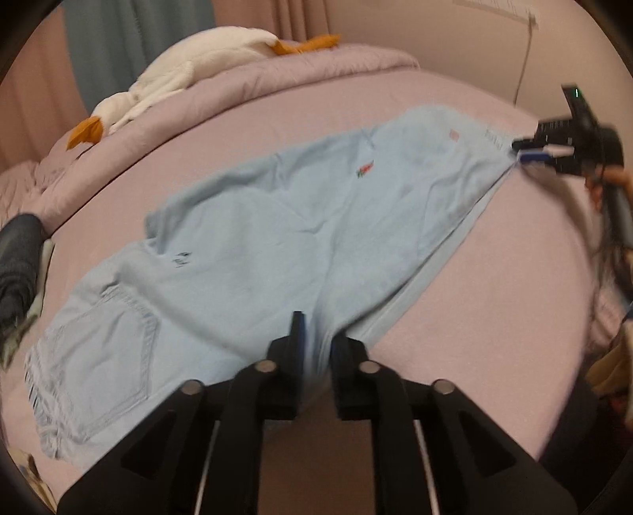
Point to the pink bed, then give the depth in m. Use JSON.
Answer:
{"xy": [494, 297], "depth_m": 0.144}

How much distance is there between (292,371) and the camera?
0.074 meters

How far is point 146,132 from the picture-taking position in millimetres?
313

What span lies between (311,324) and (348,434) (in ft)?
0.214

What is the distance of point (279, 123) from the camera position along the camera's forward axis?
13.58 inches

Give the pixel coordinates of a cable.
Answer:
[522,67]

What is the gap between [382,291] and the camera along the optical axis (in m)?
0.141

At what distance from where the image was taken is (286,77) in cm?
42.7

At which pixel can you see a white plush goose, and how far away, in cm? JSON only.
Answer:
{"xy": [190, 67], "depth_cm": 39.7}

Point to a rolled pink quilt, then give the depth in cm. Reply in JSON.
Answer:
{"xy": [277, 79], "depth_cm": 41.8}

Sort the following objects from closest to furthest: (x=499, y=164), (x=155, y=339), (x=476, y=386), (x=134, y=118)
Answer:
1. (x=476, y=386)
2. (x=155, y=339)
3. (x=499, y=164)
4. (x=134, y=118)

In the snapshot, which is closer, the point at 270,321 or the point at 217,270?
the point at 270,321

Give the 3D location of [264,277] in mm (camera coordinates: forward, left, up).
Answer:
(156, 35, -13)

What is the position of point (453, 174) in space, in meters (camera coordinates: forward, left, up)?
(0.208, -0.136, 0.084)

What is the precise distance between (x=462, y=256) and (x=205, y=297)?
0.191 metres

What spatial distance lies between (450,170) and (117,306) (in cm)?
33.6

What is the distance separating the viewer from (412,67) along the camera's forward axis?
1.949ft

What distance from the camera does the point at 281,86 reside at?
430mm

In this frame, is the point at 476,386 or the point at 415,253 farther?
the point at 415,253

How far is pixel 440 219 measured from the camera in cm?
17.4

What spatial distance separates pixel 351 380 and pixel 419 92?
0.625 metres
